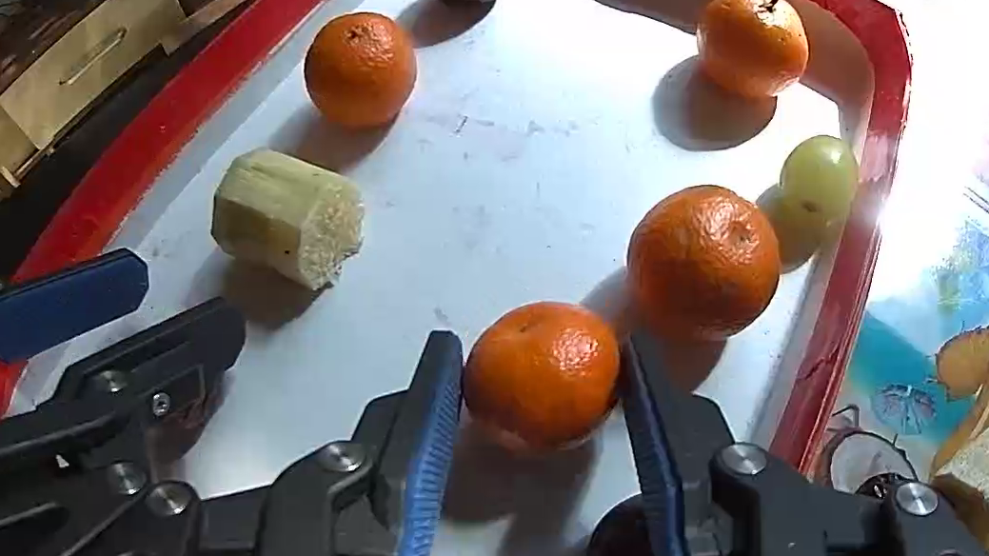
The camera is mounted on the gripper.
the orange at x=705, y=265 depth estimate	12.3 cm
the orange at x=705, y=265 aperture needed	3.6 cm
